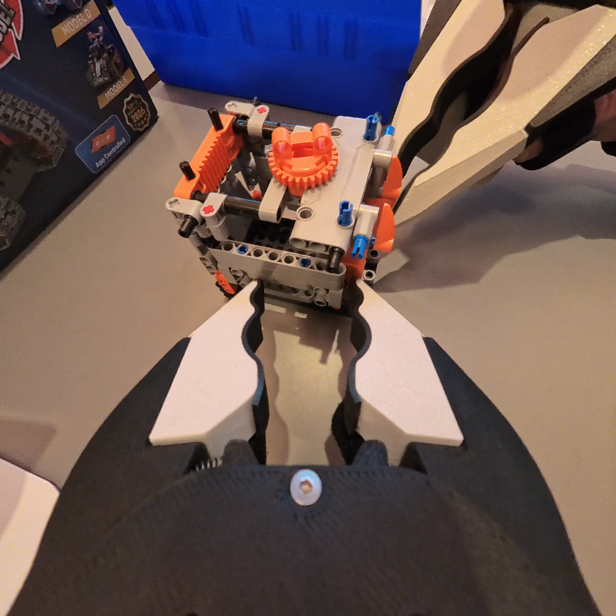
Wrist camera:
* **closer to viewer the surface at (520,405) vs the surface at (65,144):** the surface at (520,405)
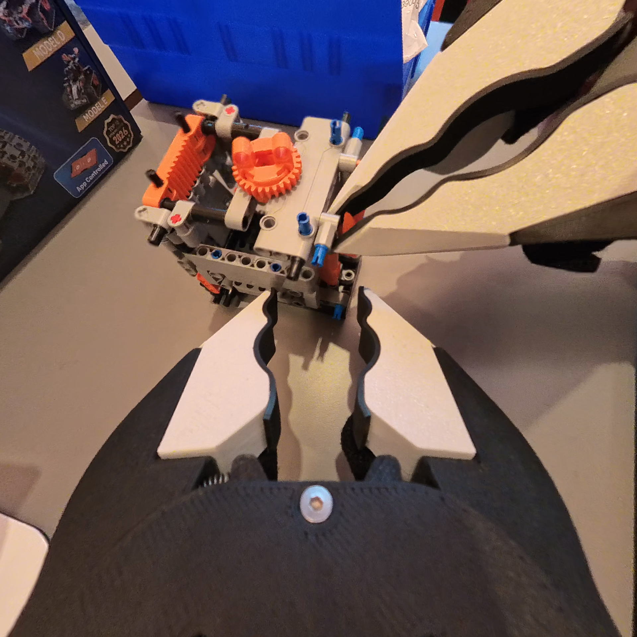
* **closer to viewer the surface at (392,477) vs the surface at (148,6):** the surface at (392,477)
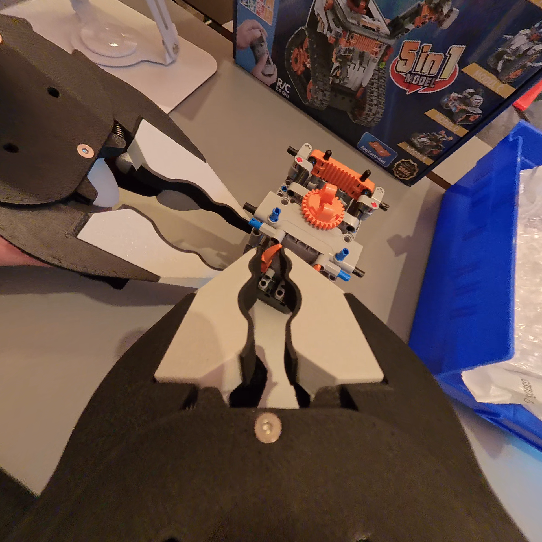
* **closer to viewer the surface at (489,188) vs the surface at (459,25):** the surface at (459,25)
